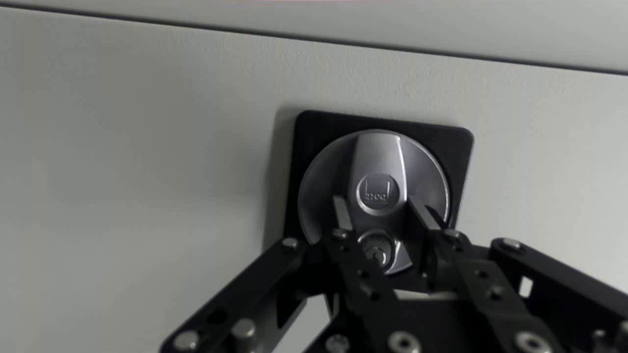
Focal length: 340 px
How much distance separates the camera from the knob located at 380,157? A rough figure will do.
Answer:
Looking through the camera, the knob located at 380,157 is about 16cm away.
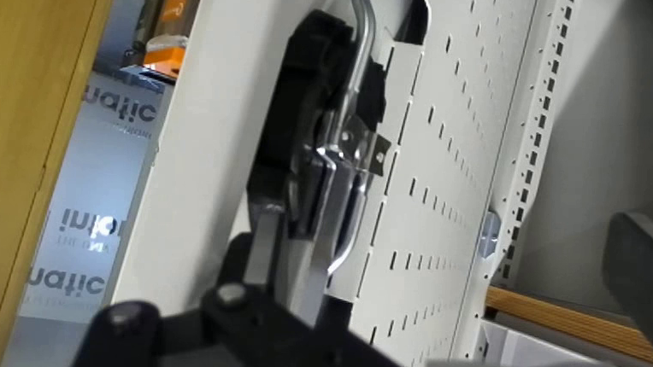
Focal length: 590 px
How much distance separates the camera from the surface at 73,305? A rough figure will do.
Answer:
Looking through the camera, the surface at 73,305 is about 271cm away.
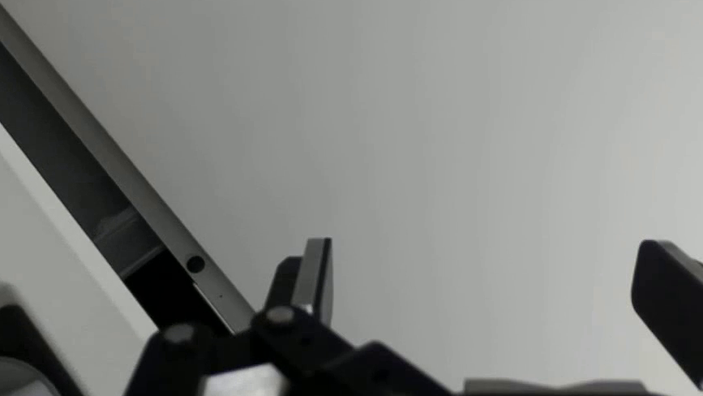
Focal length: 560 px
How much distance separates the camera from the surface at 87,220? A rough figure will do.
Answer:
Looking through the camera, the surface at 87,220 is about 52cm away.
